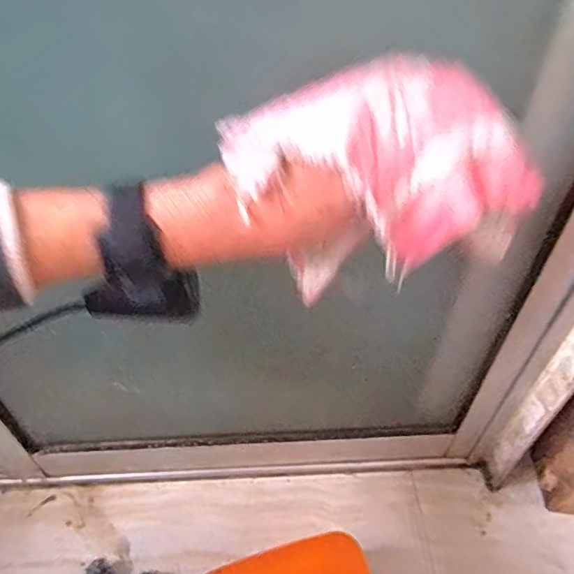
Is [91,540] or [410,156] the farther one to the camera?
[91,540]

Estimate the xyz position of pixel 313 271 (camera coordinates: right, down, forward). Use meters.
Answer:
(0.020, -0.012, 0.405)

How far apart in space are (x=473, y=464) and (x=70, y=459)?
0.558 metres

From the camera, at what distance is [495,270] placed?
0.479m

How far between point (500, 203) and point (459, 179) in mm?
39

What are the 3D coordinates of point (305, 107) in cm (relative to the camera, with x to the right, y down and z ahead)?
(1.1, -10.6, 31.1)

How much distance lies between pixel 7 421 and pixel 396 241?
522 mm

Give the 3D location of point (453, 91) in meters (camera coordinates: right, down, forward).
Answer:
(0.101, -0.119, 0.319)

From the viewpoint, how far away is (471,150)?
13.09 inches

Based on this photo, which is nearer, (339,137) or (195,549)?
(339,137)

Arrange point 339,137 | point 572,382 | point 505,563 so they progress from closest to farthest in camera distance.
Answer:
point 339,137, point 572,382, point 505,563

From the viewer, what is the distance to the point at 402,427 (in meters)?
0.681

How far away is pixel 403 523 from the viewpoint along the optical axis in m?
0.696

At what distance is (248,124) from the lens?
1.021 feet

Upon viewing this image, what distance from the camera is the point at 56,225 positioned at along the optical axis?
29.3cm

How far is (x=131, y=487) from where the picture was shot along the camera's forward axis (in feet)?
2.355

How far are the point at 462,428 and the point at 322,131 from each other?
0.506 m

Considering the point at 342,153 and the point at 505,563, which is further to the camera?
the point at 505,563

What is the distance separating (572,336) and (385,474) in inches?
13.24

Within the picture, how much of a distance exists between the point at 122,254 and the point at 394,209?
17.6 centimetres

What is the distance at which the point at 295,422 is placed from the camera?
677 millimetres

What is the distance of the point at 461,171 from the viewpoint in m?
0.339

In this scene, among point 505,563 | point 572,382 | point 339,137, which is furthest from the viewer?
point 505,563
